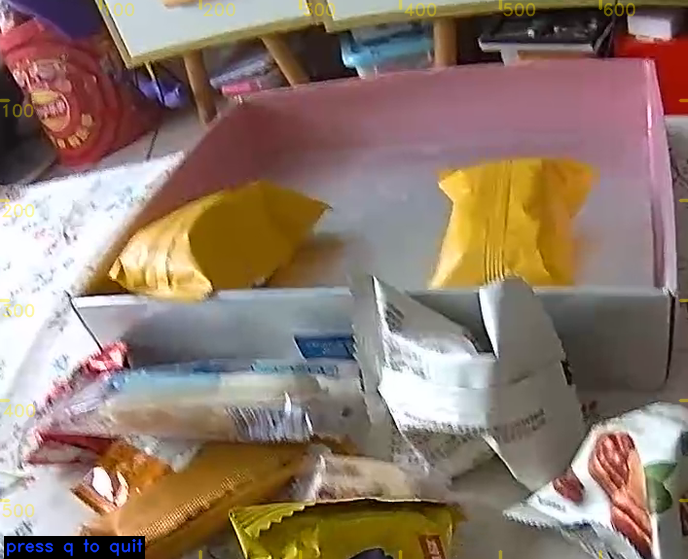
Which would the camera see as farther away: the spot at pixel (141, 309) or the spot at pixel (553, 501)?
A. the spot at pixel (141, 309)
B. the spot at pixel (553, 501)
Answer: A
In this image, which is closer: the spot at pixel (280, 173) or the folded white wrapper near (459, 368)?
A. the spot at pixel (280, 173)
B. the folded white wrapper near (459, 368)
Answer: B
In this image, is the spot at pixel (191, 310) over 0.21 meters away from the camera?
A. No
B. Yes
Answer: B
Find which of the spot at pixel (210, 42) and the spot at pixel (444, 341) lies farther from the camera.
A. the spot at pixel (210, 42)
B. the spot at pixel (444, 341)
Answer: A
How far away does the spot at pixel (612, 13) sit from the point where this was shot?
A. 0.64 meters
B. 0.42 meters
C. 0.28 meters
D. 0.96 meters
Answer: D
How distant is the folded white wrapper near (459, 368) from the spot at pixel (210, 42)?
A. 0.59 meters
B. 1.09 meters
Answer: B
